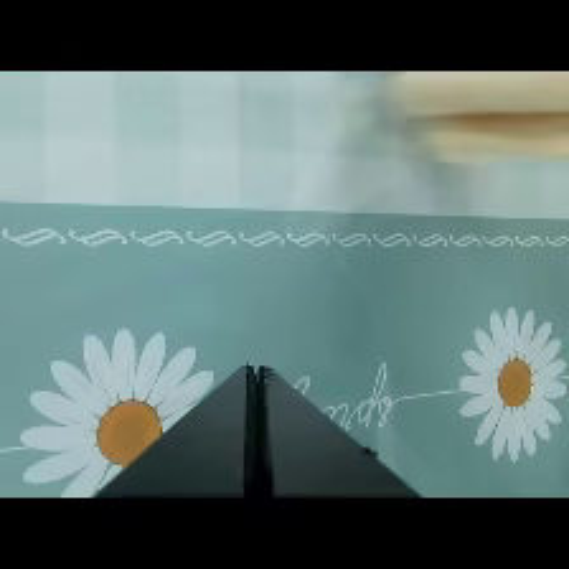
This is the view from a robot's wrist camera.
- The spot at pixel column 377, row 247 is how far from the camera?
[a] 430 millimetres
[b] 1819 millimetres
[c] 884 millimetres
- a
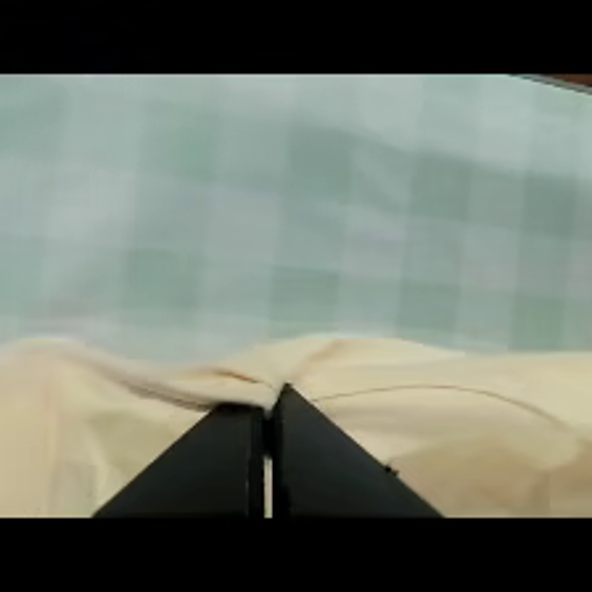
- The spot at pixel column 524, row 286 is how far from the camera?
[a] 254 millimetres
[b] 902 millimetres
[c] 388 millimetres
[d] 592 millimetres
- c
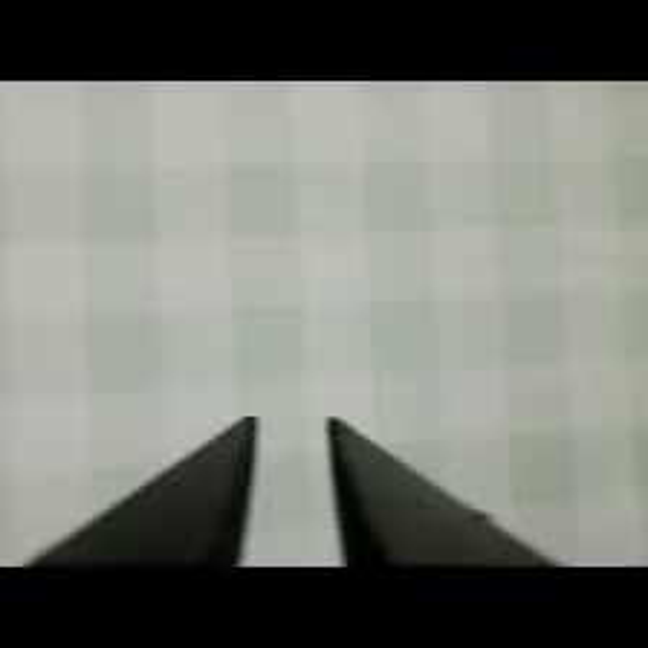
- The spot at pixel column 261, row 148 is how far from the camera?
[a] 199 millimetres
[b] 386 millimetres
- b
